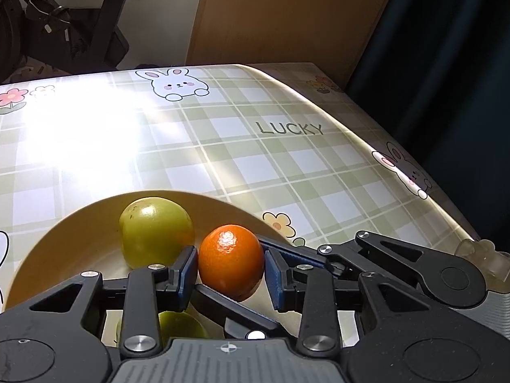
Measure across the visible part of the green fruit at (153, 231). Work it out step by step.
Physical size ~ 4.3 cm
Edge pixels: (120, 234), (193, 228)
Size in the image = sqrt((193 - 120)**2 + (234 - 228)**2) = 73 px
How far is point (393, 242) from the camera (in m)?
0.156
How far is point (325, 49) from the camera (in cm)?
50.9
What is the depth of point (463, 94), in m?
0.335
